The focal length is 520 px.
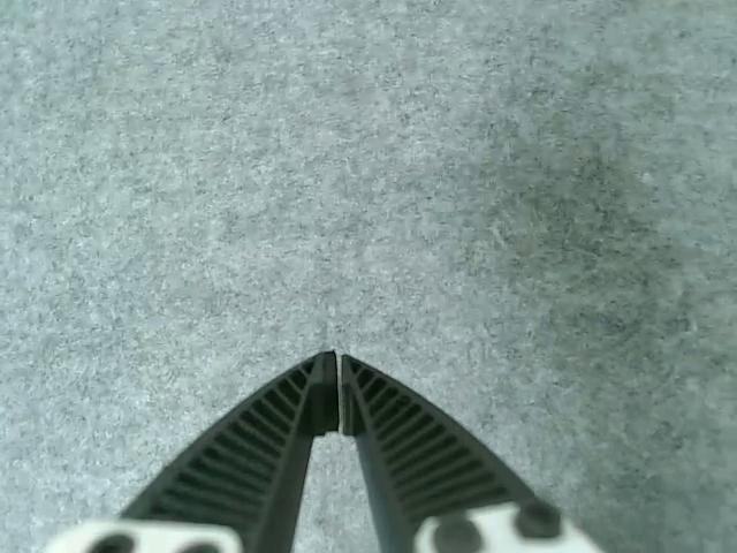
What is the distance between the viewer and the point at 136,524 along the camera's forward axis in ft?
0.243

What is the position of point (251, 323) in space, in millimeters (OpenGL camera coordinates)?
(-65, -26, -294)

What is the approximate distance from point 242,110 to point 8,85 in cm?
15.1

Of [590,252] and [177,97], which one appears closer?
[590,252]

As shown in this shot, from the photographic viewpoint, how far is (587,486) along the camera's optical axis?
26.9cm

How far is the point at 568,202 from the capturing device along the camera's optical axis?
276mm

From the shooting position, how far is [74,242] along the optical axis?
0.309 meters

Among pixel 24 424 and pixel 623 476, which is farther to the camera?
pixel 24 424

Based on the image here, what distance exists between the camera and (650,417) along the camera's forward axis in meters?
0.267

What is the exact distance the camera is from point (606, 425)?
26.9 centimetres

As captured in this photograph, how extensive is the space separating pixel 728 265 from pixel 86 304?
35.2cm

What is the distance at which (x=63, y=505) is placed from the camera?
302 millimetres

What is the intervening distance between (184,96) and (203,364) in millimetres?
156

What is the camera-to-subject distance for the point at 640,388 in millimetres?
268

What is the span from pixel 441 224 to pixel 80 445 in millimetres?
244

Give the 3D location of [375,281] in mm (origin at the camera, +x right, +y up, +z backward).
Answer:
(5, -2, -286)

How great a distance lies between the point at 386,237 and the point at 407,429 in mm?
192

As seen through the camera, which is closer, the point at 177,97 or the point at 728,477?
the point at 728,477

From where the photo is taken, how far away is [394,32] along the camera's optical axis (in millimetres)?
292

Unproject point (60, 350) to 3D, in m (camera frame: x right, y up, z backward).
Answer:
(-0.180, -0.043, -0.307)

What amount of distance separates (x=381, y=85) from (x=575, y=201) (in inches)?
4.83
